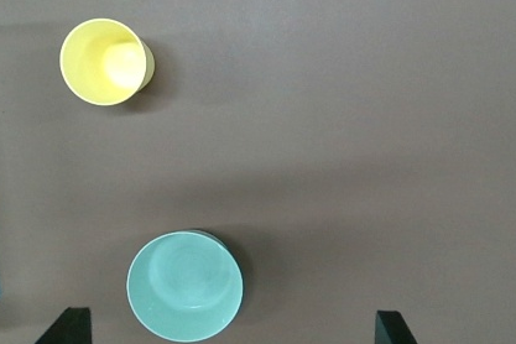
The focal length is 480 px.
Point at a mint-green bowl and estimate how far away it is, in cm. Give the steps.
Pixel: (183, 276)
Endpoints: (128, 286), (241, 286)
Size in pixels = 241 - 128 = 113 px
Physical size ≈ 12.3 cm
Depth = focal length · physical size / size in pixels = 480 · 12.3 / 113 = 52.2 cm
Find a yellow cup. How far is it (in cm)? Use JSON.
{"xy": [107, 63], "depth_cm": 49.9}
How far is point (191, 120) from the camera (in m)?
0.52
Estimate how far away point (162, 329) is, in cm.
52.0
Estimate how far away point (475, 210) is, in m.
0.53
